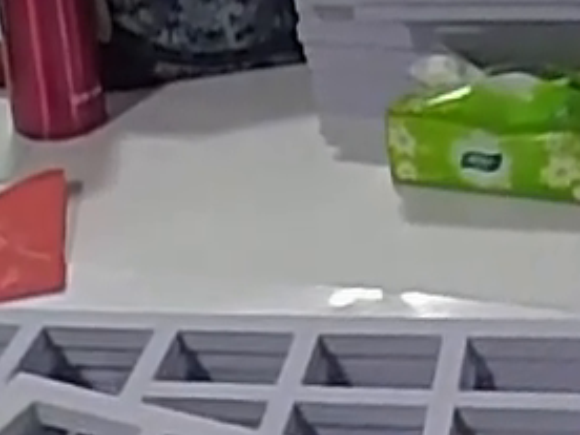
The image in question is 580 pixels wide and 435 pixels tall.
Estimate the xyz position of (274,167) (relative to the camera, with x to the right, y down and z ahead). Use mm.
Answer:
(-10, -33, 888)

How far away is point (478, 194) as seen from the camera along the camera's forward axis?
0.814 meters

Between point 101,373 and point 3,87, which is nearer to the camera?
point 101,373

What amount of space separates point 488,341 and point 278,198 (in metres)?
0.296

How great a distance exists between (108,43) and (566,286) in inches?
17.34

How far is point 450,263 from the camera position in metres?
0.738

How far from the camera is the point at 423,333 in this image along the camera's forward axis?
1.925ft

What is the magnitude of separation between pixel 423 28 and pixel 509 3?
0.203 ft

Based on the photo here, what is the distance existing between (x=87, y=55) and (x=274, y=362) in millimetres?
442

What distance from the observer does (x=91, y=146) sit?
0.970 metres

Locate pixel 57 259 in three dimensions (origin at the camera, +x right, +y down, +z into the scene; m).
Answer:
(-0.137, 0.025, 0.811)

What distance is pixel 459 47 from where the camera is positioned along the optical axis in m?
0.833

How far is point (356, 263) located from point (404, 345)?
0.167 m

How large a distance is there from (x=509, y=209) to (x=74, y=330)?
0.955ft

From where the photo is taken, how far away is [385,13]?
31.86 inches

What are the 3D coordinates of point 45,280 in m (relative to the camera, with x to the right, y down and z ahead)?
(-0.144, 0.037, 0.805)

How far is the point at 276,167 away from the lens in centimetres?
88.8

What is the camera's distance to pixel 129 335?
62.5 centimetres

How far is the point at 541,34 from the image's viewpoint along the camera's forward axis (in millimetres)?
797
